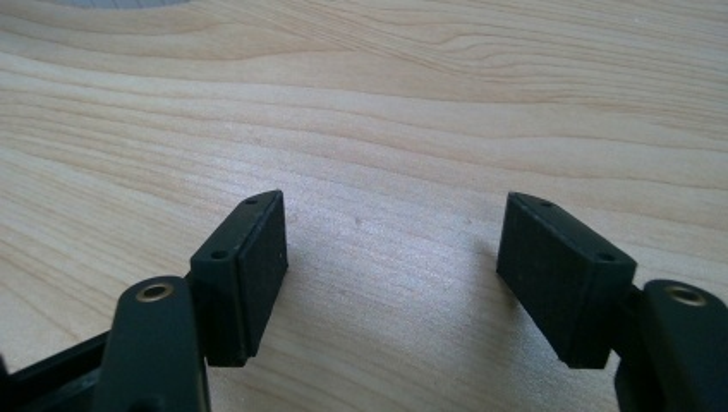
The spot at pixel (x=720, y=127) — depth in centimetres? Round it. 15cm
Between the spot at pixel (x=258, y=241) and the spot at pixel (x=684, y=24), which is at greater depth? the spot at pixel (x=684, y=24)
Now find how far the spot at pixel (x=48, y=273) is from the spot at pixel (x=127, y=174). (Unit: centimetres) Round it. 4cm
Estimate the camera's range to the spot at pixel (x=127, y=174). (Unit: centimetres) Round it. 13cm
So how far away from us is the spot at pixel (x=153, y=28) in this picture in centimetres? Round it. 17cm
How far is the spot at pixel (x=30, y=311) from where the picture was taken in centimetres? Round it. 11cm
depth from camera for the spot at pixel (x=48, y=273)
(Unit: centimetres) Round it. 12cm
